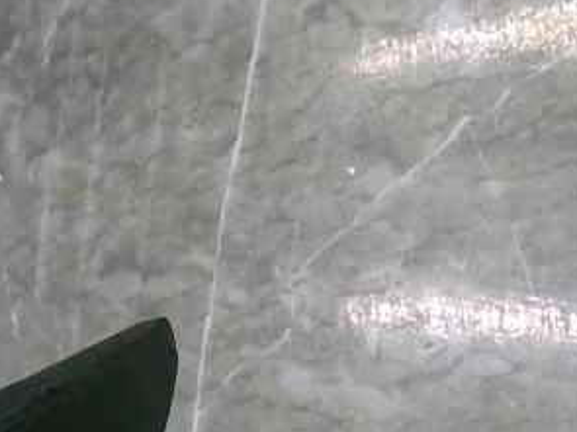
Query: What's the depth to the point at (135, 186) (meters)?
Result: 0.323 m
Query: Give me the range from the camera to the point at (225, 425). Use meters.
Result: 0.314 m
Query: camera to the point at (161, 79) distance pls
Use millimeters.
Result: 302 mm
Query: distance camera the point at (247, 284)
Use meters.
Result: 0.292 m
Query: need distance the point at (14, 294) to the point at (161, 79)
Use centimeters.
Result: 15.3 cm
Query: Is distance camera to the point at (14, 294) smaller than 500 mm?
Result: yep
